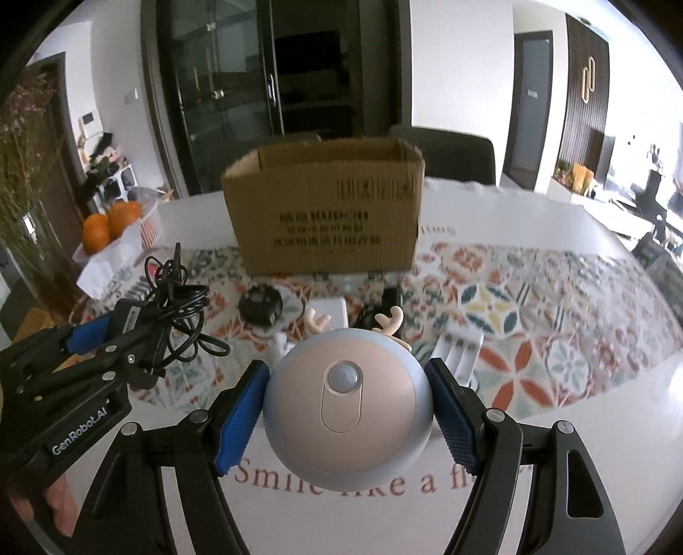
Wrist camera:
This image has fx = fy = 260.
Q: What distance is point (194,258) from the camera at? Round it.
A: 41 cm
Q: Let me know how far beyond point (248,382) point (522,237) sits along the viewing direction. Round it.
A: 32 cm
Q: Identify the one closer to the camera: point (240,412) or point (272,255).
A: point (240,412)
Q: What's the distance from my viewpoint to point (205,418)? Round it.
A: 7 cm
